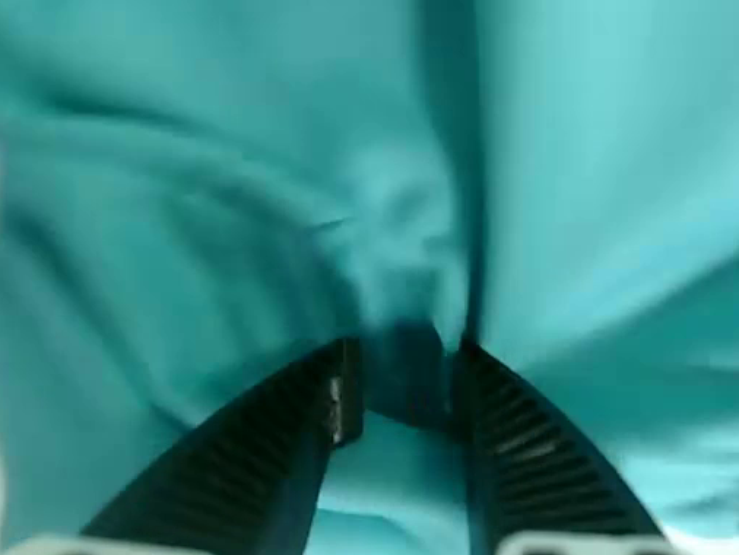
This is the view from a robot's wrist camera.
<question>Would you say the surface at [732, 320] sits under 17 cm away from the camera? Yes or no?</question>
<answer>Yes</answer>
<question>nearer the camera? the surface at [529, 75] or the surface at [155, 554]</question>
<answer>The surface at [155, 554]</answer>
<question>what is distance between the surface at [529, 75] and the surface at [726, 300]</question>
<answer>6.0 cm</answer>
